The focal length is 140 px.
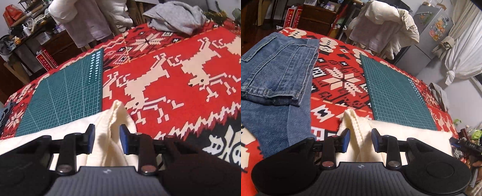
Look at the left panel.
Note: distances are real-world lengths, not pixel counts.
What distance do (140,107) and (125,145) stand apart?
0.131 metres

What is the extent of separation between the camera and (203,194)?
3.6 centimetres

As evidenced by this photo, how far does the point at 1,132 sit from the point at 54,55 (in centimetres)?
162.2

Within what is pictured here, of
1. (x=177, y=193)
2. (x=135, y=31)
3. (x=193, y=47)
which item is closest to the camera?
(x=177, y=193)

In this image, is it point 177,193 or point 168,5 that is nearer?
point 177,193

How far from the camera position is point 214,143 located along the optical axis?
134 millimetres

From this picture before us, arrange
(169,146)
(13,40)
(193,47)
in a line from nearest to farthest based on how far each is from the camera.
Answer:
1. (169,146)
2. (193,47)
3. (13,40)

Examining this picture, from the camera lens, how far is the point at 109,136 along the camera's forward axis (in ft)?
0.535

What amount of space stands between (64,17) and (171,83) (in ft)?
2.582

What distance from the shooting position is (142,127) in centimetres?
19.5

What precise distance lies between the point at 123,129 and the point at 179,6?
35.2 cm

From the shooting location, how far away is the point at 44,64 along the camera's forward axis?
1927mm

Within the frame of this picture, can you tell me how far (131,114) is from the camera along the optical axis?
0.220m

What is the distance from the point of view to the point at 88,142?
88mm

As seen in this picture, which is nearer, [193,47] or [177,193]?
[177,193]

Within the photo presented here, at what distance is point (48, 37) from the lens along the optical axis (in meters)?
1.576

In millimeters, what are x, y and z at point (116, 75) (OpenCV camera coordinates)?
(-8, -49, 314)

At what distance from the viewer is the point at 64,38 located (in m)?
1.571

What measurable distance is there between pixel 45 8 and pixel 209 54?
1971 millimetres

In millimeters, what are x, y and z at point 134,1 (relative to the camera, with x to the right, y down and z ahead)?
(168, -973, 1207)

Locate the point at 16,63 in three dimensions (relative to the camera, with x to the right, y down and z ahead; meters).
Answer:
(-1.935, -0.641, 2.094)

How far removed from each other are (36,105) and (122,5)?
77.4 cm
